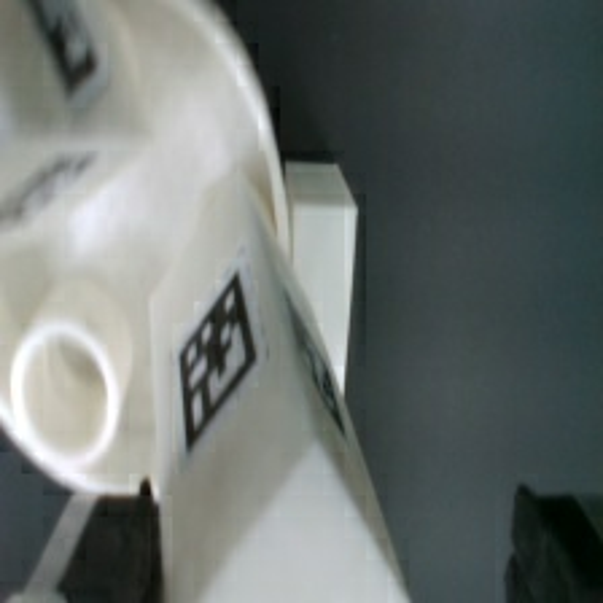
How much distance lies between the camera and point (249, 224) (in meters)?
0.113

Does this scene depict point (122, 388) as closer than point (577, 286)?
Yes

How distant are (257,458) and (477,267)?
13.3 centimetres

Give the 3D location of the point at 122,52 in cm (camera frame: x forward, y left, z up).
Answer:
(12.7, 5.5, 4.1)

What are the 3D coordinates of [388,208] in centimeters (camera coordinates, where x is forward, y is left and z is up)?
(17.1, -3.3, 2.0)

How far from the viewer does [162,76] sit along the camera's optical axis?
140 mm

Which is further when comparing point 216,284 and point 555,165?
point 555,165

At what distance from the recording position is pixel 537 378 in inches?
7.93

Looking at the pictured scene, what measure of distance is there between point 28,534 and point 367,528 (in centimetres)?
16.9

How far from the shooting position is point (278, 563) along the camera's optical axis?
0.079 m

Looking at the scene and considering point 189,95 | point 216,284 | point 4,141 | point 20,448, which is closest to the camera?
point 4,141

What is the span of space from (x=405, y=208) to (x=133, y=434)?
11.5 cm

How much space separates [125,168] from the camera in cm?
14.0

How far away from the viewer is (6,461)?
0.173 meters

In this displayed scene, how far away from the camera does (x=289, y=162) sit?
6.26 inches

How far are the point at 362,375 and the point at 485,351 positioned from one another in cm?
5.8

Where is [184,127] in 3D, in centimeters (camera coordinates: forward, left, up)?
(14.3, 4.1, 3.2)

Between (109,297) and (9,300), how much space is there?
3.2 centimetres

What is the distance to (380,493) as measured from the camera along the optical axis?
0.205 metres

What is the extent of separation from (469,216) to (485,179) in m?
0.010

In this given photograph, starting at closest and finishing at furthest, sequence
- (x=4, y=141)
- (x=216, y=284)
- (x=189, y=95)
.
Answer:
(x=4, y=141) < (x=216, y=284) < (x=189, y=95)

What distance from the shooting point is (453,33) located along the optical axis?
0.520 ft

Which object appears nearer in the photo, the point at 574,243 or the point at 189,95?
the point at 189,95
